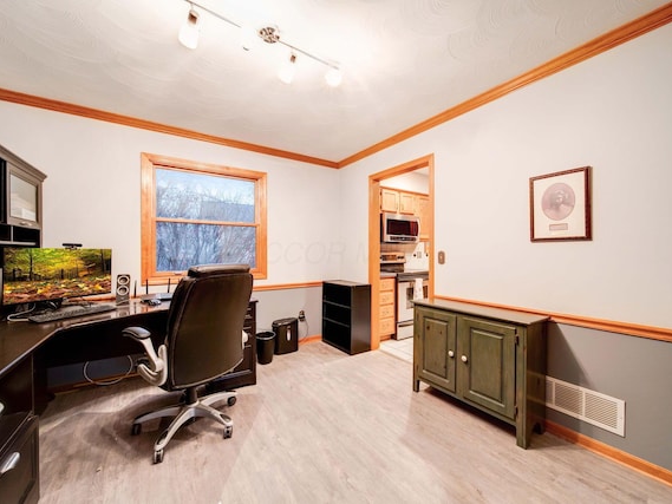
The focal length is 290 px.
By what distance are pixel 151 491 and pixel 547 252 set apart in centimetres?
285

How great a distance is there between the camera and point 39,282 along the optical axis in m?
2.11

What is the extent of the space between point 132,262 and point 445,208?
3167 millimetres

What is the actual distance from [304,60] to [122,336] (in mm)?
2715

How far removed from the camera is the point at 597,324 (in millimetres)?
1836

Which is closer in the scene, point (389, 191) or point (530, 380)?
point (530, 380)

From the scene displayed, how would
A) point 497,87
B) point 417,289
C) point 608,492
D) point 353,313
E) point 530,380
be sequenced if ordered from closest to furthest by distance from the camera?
point 608,492 → point 530,380 → point 497,87 → point 353,313 → point 417,289

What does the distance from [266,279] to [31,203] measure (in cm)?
220

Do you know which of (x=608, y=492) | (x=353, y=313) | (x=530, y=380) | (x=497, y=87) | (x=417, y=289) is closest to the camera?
(x=608, y=492)

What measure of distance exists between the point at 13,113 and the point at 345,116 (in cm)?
287

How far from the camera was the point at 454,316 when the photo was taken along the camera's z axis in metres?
2.27

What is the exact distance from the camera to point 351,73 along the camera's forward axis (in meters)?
2.20

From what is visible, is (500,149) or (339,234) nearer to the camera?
(500,149)

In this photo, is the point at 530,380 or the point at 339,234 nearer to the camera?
the point at 530,380

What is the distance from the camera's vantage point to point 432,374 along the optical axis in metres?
2.44

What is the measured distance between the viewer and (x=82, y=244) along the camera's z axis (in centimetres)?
263

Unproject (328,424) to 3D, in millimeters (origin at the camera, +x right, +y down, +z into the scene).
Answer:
(-50, 1257, 2103)

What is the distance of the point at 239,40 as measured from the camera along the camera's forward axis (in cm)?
186

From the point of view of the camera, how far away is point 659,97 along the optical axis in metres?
1.62

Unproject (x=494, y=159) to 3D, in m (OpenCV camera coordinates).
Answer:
(1.33, -0.77, 2.41)

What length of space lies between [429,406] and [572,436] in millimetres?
921

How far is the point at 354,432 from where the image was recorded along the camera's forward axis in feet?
6.58

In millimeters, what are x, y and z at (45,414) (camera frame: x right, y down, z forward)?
(-2221, 1248, 2224)
